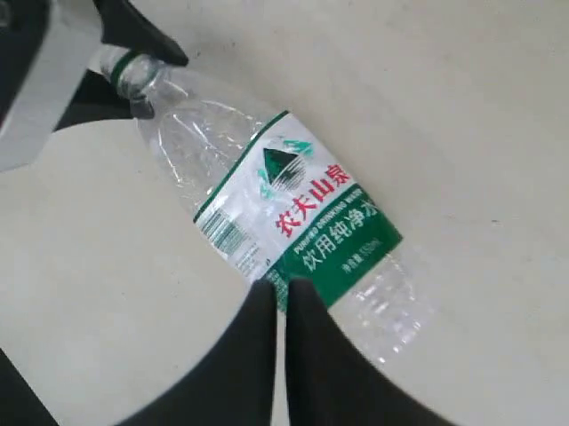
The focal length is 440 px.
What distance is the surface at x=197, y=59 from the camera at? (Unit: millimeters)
276 millimeters, roughly.
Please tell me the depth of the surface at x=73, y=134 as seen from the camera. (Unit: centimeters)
About 31.5 centimeters from the camera.
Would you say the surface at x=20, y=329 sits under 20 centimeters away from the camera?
nope
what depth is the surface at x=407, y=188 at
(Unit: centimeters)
Its depth is about 24.7 centimeters.
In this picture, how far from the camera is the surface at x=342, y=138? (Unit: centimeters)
25.4 centimeters or so.
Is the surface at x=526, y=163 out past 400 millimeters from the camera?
nope
